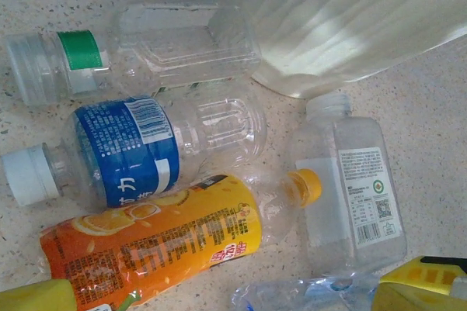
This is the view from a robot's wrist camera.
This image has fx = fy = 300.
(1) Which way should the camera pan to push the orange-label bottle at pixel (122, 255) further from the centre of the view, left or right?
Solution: right
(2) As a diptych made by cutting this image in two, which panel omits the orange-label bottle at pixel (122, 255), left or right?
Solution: right
